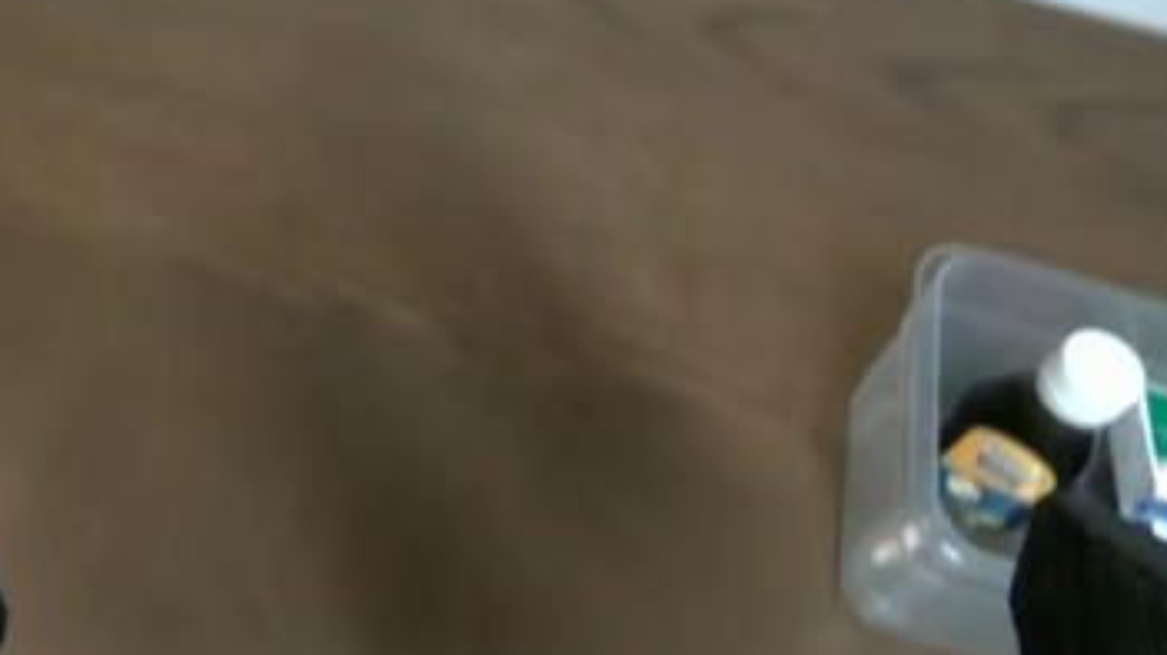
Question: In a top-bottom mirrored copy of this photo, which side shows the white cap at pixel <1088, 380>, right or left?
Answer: right

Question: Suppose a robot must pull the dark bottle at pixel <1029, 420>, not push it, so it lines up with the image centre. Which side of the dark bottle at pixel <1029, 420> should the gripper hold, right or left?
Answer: left

